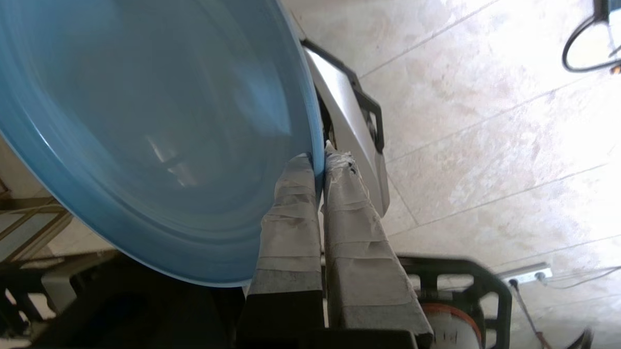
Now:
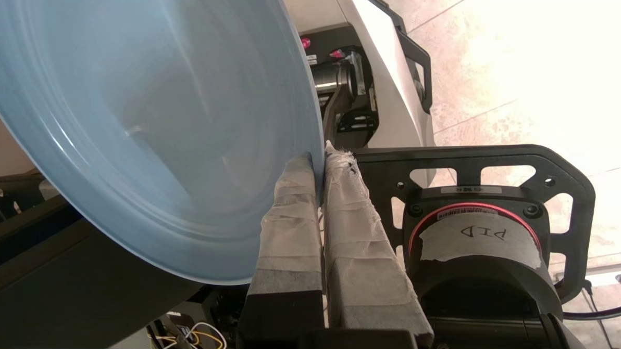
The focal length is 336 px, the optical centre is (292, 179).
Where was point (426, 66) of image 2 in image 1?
[378, 114]
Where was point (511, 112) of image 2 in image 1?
[448, 145]
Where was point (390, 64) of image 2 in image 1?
[347, 114]
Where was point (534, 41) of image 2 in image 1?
[464, 88]
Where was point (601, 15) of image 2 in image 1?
[511, 70]
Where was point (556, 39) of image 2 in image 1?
[480, 87]
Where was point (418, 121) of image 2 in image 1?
[372, 158]
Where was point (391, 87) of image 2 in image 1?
[348, 132]
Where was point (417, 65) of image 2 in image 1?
[370, 113]
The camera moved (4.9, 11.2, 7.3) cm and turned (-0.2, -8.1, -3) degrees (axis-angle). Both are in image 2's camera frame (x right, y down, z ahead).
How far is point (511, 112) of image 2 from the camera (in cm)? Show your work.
Same point in image 1: (448, 145)
Lens distortion: small
Without the rotation = (448, 145) rotated by (0.2, 8.1, 3) degrees = (512, 151)
Shift in y = 151 - 112 = 39 px
Pixels from centre = 151 - 179 = -28 px
Depth = (focal length * move down - pixels from centre * move ahead) / shift = (336 * 11.2 - (-28) * 7.3) / 39 = (3763.2 - (-204.4)) / 39 = 3967.6 / 39 = 101.7 cm
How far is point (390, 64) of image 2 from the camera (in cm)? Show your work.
Same point in image 1: (347, 114)
Lens distortion: small
Without the rotation = (347, 114) rotated by (0.2, 8.1, 3) degrees = (401, 115)
Shift in y = 115 - 64 = 51 px
Pixels from centre = 115 - 179 = -64 px
Depth = (focal length * move down - pixels from centre * move ahead) / shift = (336 * 11.2 - (-64) * 7.3) / 51 = (3763.2 - (-467.2)) / 51 = 4230.4 / 51 = 82.9 cm
